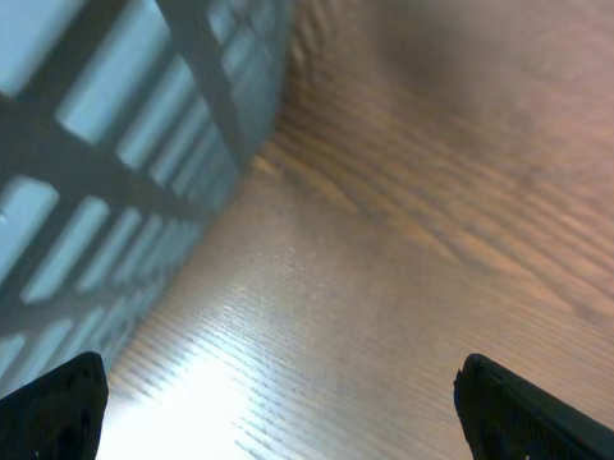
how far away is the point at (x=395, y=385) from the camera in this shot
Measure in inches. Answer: The depth is 11.2 inches.
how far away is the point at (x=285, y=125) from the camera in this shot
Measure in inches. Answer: The depth is 11.6 inches.
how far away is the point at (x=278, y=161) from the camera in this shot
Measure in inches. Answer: The depth is 11.5 inches.
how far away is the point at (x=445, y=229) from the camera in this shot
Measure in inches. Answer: The depth is 11.6 inches.
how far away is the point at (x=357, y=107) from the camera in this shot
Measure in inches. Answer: The depth is 11.7 inches.
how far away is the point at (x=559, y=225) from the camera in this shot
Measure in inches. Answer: The depth is 11.7 inches.
